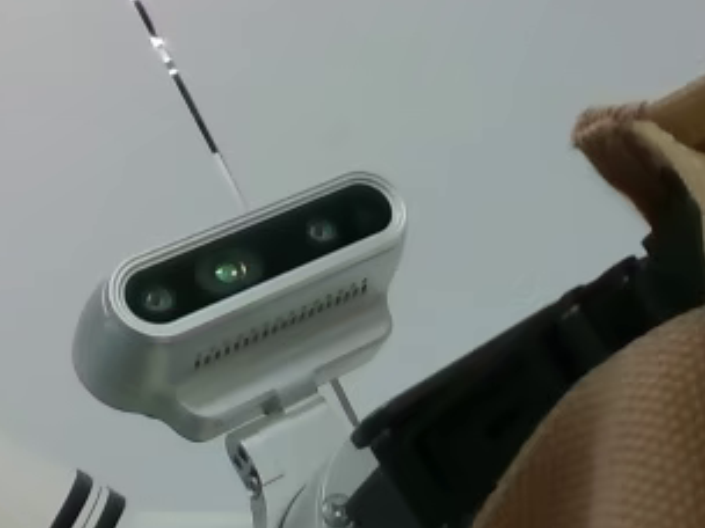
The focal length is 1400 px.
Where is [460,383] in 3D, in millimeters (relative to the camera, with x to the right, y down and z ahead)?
(18, 20, 236)

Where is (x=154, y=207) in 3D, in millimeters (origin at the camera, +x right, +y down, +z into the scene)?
(-120, -34, 881)

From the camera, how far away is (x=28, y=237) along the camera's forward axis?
87.2 centimetres

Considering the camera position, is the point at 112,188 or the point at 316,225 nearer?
the point at 316,225

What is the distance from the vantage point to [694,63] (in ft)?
3.031

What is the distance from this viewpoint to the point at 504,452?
0.237m

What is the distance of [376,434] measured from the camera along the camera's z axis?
241mm

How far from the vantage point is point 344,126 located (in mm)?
899

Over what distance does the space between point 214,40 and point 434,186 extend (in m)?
0.163

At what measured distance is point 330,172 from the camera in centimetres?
89.6

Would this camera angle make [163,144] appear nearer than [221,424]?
No

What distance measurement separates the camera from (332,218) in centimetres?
37.8

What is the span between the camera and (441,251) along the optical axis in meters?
0.901

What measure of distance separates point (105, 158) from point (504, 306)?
0.865 ft

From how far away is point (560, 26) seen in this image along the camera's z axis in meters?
0.917

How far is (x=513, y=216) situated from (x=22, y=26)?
32.0cm

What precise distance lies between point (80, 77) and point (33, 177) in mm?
67

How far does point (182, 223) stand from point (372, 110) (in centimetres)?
13.9

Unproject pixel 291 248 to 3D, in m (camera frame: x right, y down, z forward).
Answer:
(-0.016, -0.004, 0.373)

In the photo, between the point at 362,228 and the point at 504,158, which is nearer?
the point at 362,228

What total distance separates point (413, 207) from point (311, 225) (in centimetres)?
52.8
